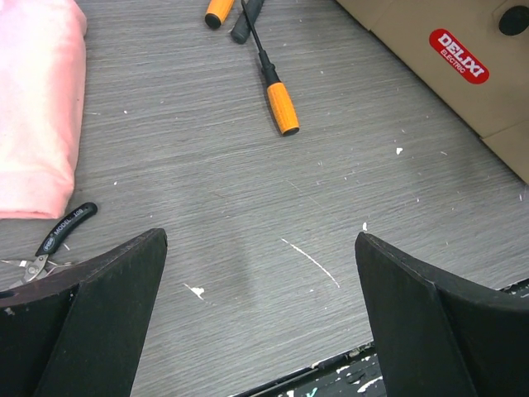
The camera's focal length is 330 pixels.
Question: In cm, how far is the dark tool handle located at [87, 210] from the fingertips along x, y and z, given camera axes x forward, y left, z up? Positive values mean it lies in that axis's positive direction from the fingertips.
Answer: [13.1, 15.3, 0.8]

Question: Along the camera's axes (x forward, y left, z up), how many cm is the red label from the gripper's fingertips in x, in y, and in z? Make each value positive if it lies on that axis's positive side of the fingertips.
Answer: [19.7, -20.2, 18.2]

